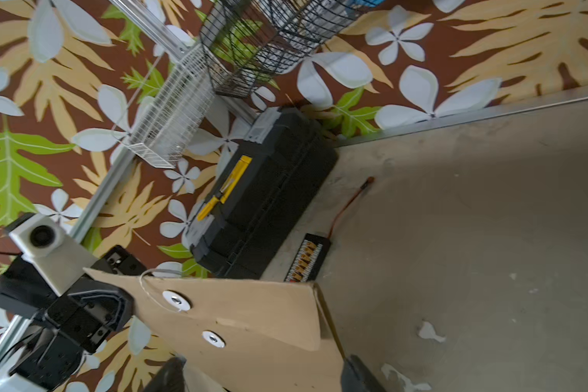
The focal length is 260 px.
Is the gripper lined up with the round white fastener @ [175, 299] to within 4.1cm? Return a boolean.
false
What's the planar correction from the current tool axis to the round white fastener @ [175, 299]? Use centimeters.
left by 7cm, down by 5cm
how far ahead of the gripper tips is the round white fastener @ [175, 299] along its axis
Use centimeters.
9cm
